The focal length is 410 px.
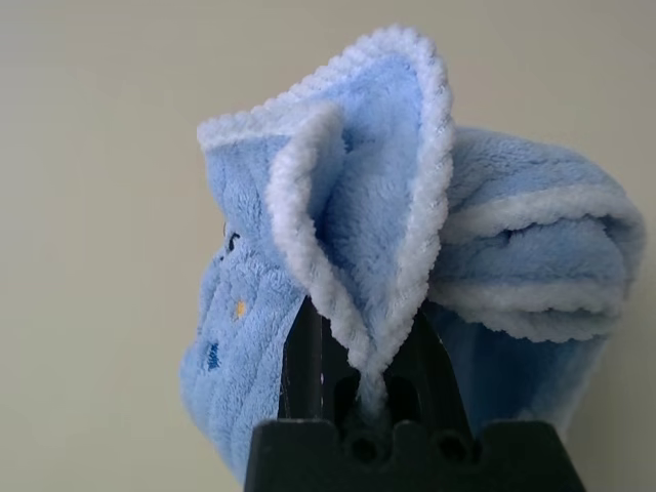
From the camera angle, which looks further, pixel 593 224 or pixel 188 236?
pixel 188 236

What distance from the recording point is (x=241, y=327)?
11.8 cm

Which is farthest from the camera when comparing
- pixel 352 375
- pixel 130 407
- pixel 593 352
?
pixel 130 407

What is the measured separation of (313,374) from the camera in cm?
8.1

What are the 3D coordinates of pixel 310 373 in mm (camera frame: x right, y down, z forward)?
(-3, 26, 82)

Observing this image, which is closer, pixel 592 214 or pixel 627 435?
pixel 592 214

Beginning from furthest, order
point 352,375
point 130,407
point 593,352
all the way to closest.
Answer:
1. point 130,407
2. point 593,352
3. point 352,375

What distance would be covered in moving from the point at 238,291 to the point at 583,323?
0.311ft

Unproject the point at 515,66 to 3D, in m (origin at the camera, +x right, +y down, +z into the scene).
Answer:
(0.119, -0.111, 0.246)

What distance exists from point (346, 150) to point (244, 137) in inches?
1.10

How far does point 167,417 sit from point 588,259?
222mm

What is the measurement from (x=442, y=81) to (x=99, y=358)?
0.262 meters

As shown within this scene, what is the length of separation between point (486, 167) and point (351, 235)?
0.126 feet

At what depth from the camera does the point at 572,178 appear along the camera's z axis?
0.094 metres

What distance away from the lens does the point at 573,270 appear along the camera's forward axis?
95 millimetres

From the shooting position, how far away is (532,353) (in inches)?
4.64

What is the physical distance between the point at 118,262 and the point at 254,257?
8.08 inches

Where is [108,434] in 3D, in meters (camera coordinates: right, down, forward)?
(-0.126, 0.111, 0.235)

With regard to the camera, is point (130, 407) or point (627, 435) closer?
point (627, 435)

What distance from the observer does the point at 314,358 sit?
0.274 feet

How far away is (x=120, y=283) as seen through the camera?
0.903ft

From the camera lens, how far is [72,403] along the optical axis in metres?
0.250

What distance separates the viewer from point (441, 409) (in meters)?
0.073
